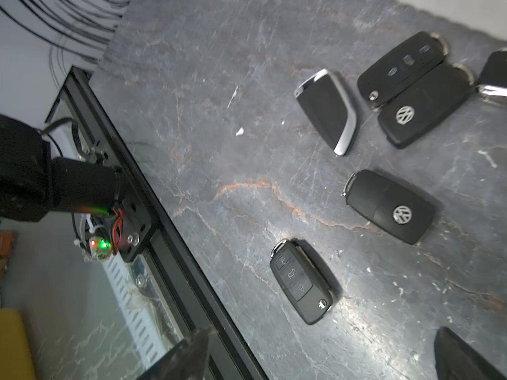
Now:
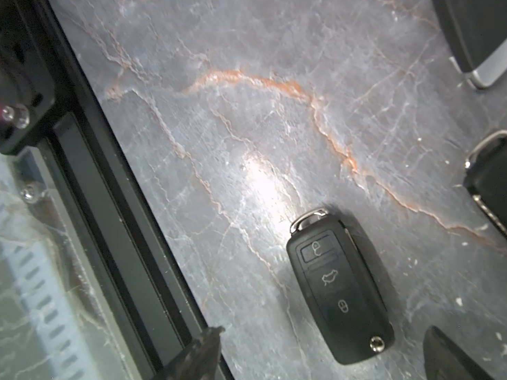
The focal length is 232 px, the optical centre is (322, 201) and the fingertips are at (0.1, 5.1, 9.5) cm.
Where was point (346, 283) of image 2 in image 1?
[300, 274]
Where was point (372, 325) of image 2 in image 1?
[318, 294]
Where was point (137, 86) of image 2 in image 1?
[189, 205]
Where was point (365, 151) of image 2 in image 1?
[302, 202]
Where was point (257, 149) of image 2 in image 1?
[250, 218]
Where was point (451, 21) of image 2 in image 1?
[320, 129]
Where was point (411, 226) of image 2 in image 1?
[333, 234]
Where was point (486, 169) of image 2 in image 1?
[351, 193]
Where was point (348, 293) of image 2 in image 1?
[300, 278]
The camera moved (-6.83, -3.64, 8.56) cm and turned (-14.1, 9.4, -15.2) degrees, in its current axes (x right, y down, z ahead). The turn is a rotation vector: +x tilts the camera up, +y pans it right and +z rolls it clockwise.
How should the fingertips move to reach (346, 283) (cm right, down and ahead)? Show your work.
Match in image 1: (300, 274)
Lens distortion: small
Corrected for the turn = (300, 274) rotated by (14.1, -9.4, 15.2) degrees = (252, 203)
Shift in x = 252 - 346 = -94 px
Pixels from centre = 252 - 322 = -70 px
Depth = (focal length × move right - pixels from centre × move ahead) / shift = (232 × (-6.83) - (-70) × 8.56) / (-94) = (-1584.56 - (-599.2)) / (-94) = -985.36 / (-94) = 10.5 cm
Right of the camera ≈ 1.1 cm
Down from the camera ≈ 3.4 cm
Offset = (right, down, depth) - fingertips = (1.1, 3.4, 10.5) - (0.1, 5.1, 9.5) = (1.0, -1.7, 1.0) cm
Between the fingers? no
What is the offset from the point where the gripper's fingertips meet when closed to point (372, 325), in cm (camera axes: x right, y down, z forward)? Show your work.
Match in image 1: (318, 294)
Lens distortion: small
Corrected for the turn = (318, 294) rotated by (14.1, -9.4, 15.2) degrees = (265, 225)
Shift in x = 265 - 372 = -107 px
Pixels from centre = 265 - 322 = -57 px
Depth = (focal length × move right - pixels from centre × move ahead) / shift = (232 × (-6.83) - (-57) × 8.56) / (-107) = (-1584.56 - (-487.92)) / (-107) = -1096.64 / (-107) = 10.2 cm
Right of the camera ≈ 2.2 cm
Down from the camera ≈ 5.1 cm
Offset = (right, down, depth) - fingertips = (2.2, 5.1, 10.2) - (0.1, 5.1, 9.5) = (2.1, 0.0, 0.7) cm
Between the fingers? maybe
